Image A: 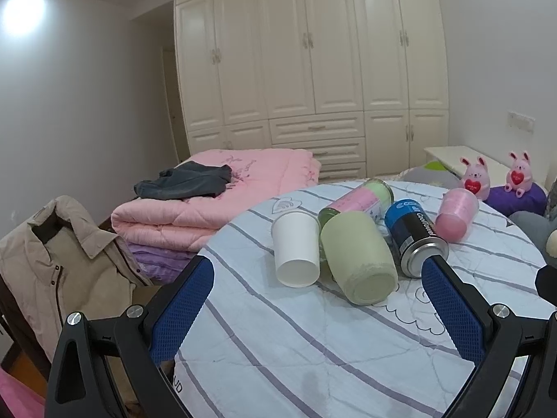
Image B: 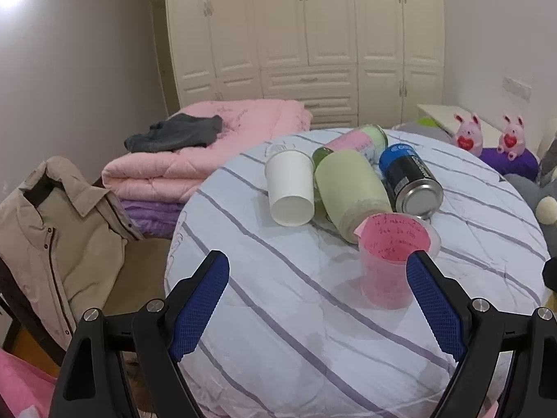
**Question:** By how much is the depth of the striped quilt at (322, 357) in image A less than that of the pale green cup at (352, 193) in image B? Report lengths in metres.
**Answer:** 0.068 m

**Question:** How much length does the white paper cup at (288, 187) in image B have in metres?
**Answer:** 0.104 m

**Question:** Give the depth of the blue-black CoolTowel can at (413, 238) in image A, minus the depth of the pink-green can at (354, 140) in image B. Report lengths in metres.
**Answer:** -0.102 m

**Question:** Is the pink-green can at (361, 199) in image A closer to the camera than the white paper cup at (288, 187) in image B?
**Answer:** no

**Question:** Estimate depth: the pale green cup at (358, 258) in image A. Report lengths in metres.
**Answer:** 0.256 m

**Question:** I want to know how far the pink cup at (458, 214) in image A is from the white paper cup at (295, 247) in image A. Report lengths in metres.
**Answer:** 0.240 m

